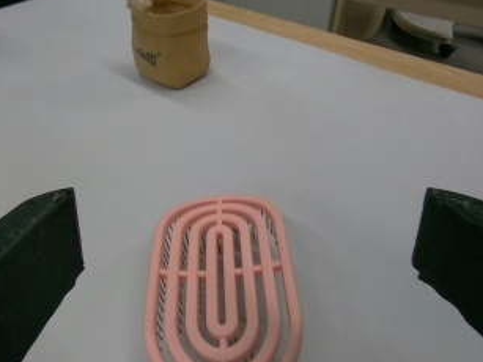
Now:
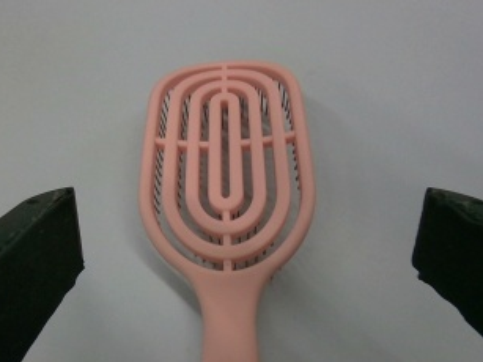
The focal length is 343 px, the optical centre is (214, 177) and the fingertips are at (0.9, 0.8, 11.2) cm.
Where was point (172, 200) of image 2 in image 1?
[173, 328]
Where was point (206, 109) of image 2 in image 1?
[204, 240]
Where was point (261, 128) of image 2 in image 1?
[252, 256]
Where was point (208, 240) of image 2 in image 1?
out of view
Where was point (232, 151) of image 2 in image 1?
[226, 280]
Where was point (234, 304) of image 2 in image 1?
out of view
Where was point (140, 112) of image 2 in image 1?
[147, 240]
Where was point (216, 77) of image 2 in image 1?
[212, 211]
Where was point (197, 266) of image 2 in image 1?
out of view
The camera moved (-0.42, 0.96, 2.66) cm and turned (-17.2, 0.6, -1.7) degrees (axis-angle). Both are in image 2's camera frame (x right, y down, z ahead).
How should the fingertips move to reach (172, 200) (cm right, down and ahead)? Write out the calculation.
Match in image 1: (173, 328)
Lens distortion: small, but there's too little parallax to triangulate reliably
Depth ≈ 13.7 cm
Right of the camera = (x − centre x) × depth ÷ focal length = (172 − 214) × 13.7 ÷ 343 = -1.7 cm
Down from the camera = (y − centre y) × depth ÷ focal length = (200 − 177) × 13.7 ÷ 343 = 0.9 cm
Offset = (right, down, depth) − fingertips = (-1.7, 0.9, 13.7) − (0.9, 0.8, 11.2) = (-2.6, 0.1, 2.5) cm
Between the fingers? no
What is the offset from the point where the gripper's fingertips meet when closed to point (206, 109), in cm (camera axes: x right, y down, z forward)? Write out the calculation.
Match in image 1: (204, 240)
Lens distortion: small
Corrected for the turn = (204, 240) rotated by (17.2, -0.6, 1.7) degrees = (200, 136)
Parallax in y = 136 − 109 = 27 px
Pixels from centre = 136 − 177 = -41 px
Depth = (focal length × move down − pixels from centre × move ahead) ÷ parallax = (343 × 0.96 − (-41) × 2.66) ÷ 27 = (329.28 − (-109.06)) ÷ 27 = 438.34 ÷ 27 = 16.2 cm
Right of the camera = (x − centre x) × depth ÷ focal length = (206 − 214) × 16.2 ÷ 343 = -0.4 cm
Down from the camera = (y − centre y) × depth ÷ focal length = (109 − 177) × 16.2 ÷ 343 = -3.2 cm
Offset = (right, down, depth) − fingertips = (-0.4, -3.2, 16.2) − (0.9, 0.8, 11.2) = (-1.3, -4.0, 5.0) cm
Between the fingers? no
